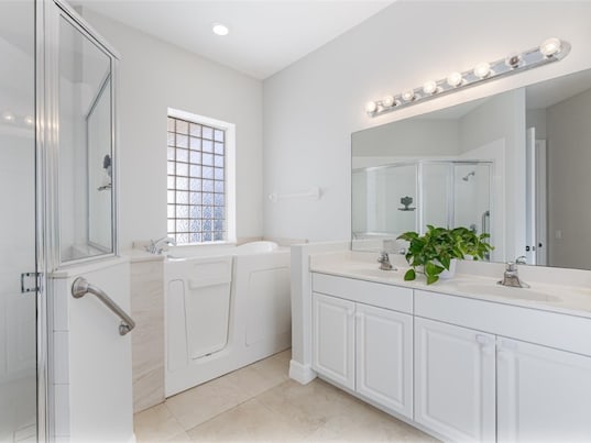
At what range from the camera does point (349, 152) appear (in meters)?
2.49

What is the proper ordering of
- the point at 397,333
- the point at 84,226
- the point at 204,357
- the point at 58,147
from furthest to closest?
the point at 204,357, the point at 397,333, the point at 84,226, the point at 58,147

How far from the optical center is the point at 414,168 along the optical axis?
2.09 m

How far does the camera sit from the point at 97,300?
117 cm

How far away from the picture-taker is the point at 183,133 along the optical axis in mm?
2871

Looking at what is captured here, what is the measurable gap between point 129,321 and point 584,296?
199cm

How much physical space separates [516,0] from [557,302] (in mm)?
1590

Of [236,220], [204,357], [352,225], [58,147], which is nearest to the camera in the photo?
[58,147]

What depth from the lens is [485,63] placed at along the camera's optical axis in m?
1.78

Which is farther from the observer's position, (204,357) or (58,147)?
(204,357)

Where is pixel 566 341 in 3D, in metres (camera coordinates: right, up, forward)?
(0.98, -0.44, 1.15)

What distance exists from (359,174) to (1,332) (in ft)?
7.78

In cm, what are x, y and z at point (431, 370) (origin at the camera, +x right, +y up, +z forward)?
(65, -72, 147)

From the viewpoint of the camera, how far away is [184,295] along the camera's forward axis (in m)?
1.89

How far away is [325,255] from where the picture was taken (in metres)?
2.15

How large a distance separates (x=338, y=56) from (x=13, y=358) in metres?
2.92

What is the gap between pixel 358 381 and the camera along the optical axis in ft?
5.72

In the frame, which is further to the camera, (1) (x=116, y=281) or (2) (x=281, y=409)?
(2) (x=281, y=409)

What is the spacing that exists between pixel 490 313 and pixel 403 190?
1.03m

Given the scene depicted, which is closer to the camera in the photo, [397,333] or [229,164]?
[397,333]

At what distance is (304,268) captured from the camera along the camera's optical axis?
2009 millimetres

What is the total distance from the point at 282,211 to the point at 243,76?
153cm

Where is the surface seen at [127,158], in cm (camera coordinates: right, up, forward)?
(-136, 50, 224)
